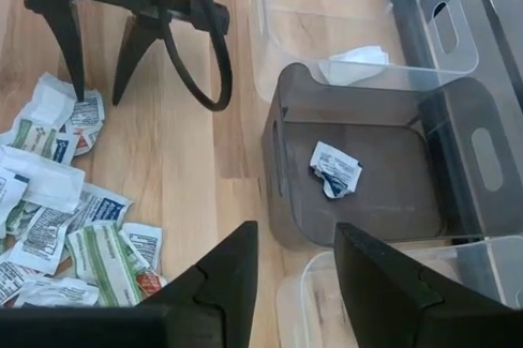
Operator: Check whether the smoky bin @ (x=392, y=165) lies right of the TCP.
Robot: Yes.
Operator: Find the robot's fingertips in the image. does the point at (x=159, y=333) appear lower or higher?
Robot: Lower.
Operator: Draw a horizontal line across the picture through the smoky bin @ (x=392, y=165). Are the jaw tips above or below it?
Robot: Below.
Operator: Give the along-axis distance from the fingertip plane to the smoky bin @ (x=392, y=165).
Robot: 229mm.
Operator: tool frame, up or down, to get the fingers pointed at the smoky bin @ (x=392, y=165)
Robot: Down.
